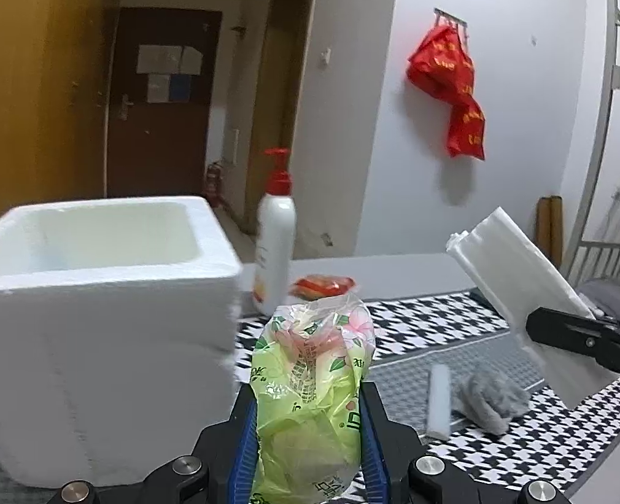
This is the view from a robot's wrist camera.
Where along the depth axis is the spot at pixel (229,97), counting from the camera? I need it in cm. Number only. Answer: 352.5
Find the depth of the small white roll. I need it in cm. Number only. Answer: 33.2
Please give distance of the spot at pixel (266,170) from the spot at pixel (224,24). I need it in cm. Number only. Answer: 181.4
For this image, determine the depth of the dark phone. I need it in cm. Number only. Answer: Not visible
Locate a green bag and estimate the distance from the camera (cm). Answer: (310,409), 9.9 cm
